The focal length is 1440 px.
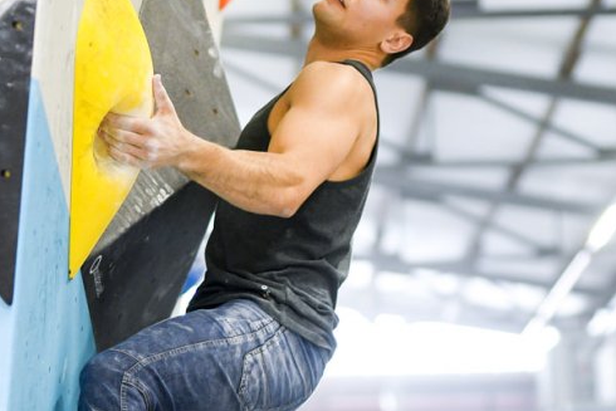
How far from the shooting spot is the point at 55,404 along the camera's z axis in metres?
2.24

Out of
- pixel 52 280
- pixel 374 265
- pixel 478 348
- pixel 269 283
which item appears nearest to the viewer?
pixel 52 280

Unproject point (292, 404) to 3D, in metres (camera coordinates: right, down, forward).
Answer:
(-0.03, 0.36, 2.59)

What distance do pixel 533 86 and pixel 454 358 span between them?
1060cm

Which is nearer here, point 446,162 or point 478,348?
point 446,162

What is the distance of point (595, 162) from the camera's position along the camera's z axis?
12627 mm

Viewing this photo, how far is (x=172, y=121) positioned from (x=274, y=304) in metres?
0.41

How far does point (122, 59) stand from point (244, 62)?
33.9ft

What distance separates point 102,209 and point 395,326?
18.6 m

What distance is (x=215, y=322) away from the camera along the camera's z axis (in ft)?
7.90

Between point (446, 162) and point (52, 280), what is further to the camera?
point (446, 162)

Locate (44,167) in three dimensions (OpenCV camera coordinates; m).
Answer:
(-0.37, -0.05, 2.04)

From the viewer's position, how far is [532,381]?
21.1m

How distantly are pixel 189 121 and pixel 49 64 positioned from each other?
690 mm

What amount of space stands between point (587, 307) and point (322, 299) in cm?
1637

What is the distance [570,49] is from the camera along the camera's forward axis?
36.7 ft

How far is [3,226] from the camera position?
199 centimetres

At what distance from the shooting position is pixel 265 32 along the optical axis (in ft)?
38.4

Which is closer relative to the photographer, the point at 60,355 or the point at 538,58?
the point at 60,355

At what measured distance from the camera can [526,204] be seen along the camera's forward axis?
14245mm

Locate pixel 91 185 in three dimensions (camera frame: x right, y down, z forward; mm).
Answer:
(-339, -31, 2250)

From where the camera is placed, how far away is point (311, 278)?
2607mm

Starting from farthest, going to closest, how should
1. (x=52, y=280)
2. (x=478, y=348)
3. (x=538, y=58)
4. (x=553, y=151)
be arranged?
(x=478, y=348) → (x=553, y=151) → (x=538, y=58) → (x=52, y=280)
